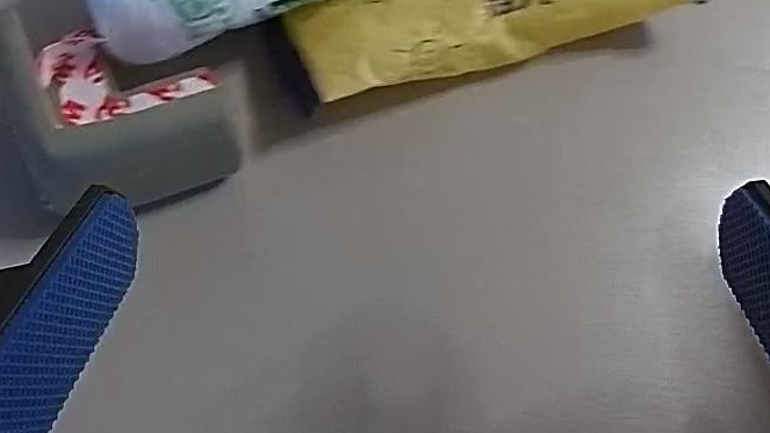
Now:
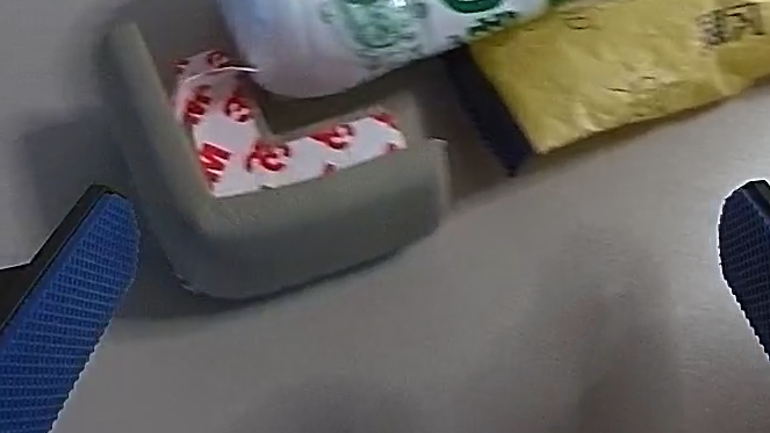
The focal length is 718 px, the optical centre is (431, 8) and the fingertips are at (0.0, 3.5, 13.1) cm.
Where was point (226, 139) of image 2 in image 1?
[83, 96]
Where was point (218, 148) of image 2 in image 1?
[77, 103]
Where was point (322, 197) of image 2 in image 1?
[134, 130]
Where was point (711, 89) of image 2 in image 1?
[501, 52]
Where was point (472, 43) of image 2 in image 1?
[279, 16]
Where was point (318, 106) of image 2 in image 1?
[156, 69]
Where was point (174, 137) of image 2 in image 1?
[36, 92]
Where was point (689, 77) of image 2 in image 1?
[472, 40]
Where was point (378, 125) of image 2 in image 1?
[199, 82]
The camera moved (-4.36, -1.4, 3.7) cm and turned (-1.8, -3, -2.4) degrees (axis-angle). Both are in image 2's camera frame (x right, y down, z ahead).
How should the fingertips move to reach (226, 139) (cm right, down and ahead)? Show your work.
In image 1: (83, 96)
Lens distortion: too large to triangulate
Depth by eye: about 15.4 cm
Right of the camera: about -4.6 cm
Down from the camera: about 2.9 cm
From the fingertips = (right, down, depth) - fingertips = (-4.6, 2.9, 15.4) - (0.0, 3.5, 13.1) = (-4.6, -0.6, 2.3) cm
Would the fingertips close on that exact spot? no
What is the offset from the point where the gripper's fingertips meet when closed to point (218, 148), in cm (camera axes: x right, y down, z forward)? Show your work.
In image 1: (77, 103)
Lens distortion: too large to triangulate
Depth by eye: about 15.3 cm
Right of the camera: about -4.7 cm
Down from the camera: about 3.1 cm
From the fingertips = (right, down, depth) - fingertips = (-4.7, 3.1, 15.3) - (0.0, 3.5, 13.1) = (-4.7, -0.4, 2.2) cm
Would the fingertips close on that exact spot? no
